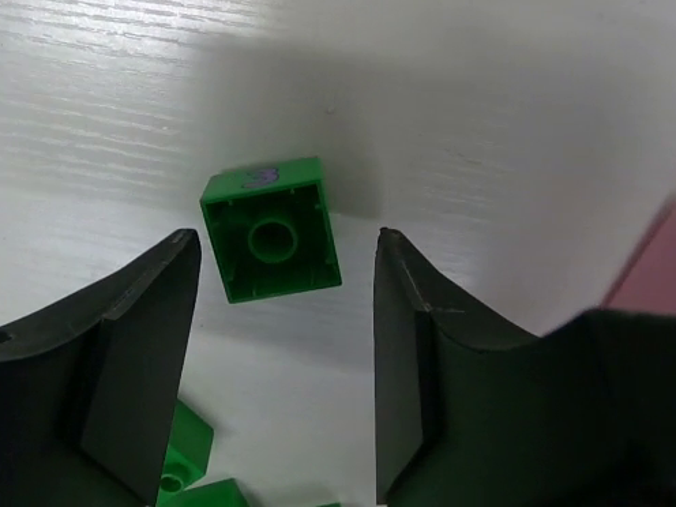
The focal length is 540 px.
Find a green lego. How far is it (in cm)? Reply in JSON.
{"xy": [267, 217], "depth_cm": 13.8}
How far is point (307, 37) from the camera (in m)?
0.143
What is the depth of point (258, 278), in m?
0.148
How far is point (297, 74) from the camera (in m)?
0.146
